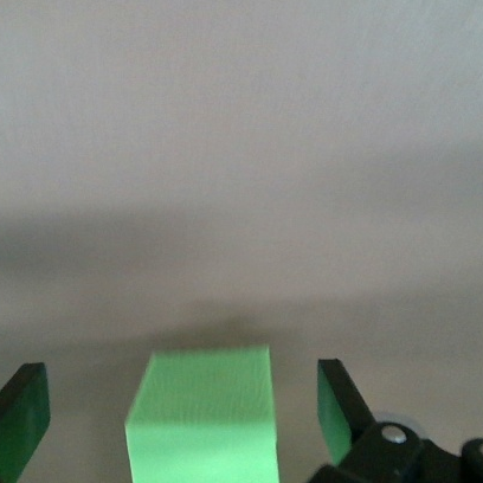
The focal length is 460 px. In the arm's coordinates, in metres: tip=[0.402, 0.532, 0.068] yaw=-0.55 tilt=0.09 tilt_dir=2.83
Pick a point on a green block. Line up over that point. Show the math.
Green block: pixel (200, 426)
Going straight down, the gripper lands at: (205, 297)
Error right in the image: about 0.004 m
Error up in the image: about -0.027 m
Image right, in the arm's axes = (cos(yaw), sin(yaw)) = (cos(-0.55), sin(-0.55)) = (0.853, -0.523)
Image up, in the arm's axes = (-sin(yaw), cos(yaw)) = (0.523, 0.853)
Move = error right * image right + error up * image up = 0.004 * (0.853, -0.523) + (-0.027) * (0.523, 0.853) = (-0.011, -0.025) m
Goal = tip + move = (0.402, 0.532) + (-0.011, -0.025) = (0.391, 0.507) m
Length of the move = sqrt((-0.011)^2 + (-0.025)^2) = 0.027 m
Lined up before moving (within 0.02 m)? 0.027 >= 0.02, so no
